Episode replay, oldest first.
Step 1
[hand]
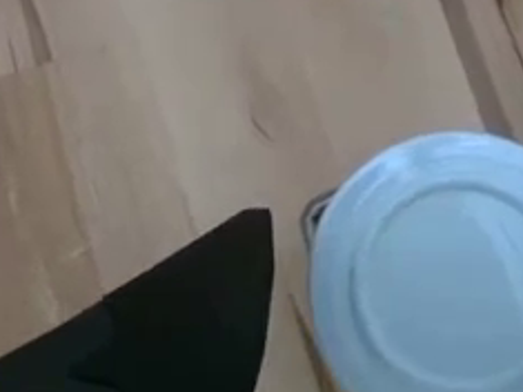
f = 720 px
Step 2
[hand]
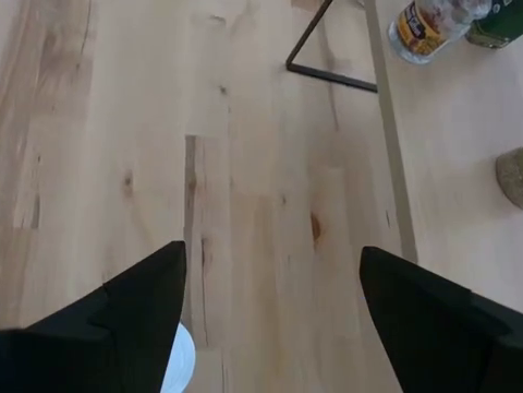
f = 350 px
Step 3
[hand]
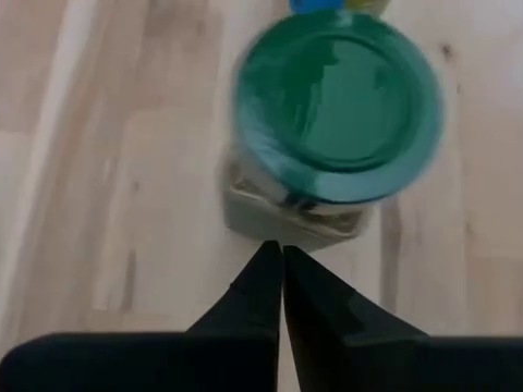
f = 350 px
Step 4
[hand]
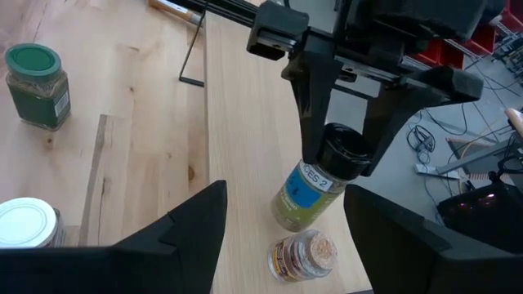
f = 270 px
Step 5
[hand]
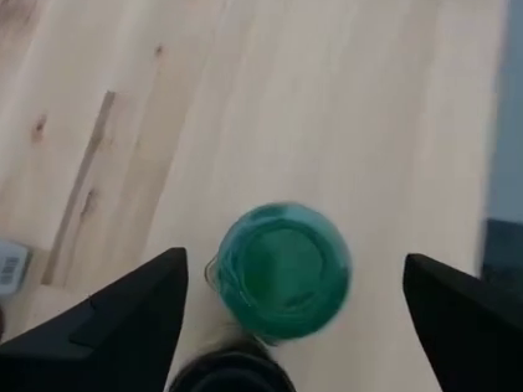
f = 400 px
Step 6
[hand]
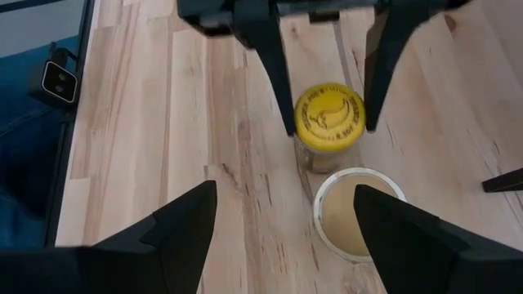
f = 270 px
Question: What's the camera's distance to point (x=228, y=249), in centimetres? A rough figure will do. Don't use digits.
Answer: twenty-eight centimetres

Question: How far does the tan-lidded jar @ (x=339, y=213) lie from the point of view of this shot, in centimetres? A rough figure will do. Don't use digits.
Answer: seventeen centimetres

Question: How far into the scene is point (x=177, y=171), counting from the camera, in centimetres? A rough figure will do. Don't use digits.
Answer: thirty-one centimetres

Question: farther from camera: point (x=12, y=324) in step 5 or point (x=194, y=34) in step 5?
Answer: point (x=194, y=34) in step 5

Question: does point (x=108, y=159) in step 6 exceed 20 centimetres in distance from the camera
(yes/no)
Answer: yes

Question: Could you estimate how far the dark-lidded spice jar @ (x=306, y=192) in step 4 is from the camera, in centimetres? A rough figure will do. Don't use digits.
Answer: twenty-one centimetres

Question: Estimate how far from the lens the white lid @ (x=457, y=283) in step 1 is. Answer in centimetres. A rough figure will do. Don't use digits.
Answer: ten centimetres

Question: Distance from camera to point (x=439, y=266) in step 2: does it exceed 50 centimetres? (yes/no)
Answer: no

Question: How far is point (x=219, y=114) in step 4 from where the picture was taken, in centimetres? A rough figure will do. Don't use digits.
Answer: thirty-two centimetres

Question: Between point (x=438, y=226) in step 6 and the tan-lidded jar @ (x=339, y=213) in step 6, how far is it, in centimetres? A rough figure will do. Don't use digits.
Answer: ten centimetres

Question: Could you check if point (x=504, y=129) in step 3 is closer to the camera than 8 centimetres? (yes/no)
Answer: no

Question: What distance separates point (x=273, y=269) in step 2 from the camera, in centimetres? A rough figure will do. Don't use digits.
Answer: thirty-four centimetres

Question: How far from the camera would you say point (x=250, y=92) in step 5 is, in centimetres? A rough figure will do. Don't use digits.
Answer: twenty-six centimetres

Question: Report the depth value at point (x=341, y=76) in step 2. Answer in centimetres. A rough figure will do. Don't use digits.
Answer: forty-five centimetres

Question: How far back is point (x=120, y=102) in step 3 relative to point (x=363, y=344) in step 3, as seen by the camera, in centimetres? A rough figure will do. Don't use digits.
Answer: thirteen centimetres

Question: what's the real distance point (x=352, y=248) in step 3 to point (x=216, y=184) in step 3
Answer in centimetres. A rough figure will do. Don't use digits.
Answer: seven centimetres

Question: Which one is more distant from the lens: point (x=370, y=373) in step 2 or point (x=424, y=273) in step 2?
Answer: point (x=370, y=373) in step 2

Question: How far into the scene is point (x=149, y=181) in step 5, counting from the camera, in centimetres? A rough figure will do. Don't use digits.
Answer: thirty-nine centimetres

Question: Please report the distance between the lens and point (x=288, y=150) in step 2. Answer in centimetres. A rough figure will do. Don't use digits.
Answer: thirty-eight centimetres

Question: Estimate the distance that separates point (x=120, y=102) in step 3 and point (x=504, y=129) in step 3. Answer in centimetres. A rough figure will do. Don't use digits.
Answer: twenty-one centimetres

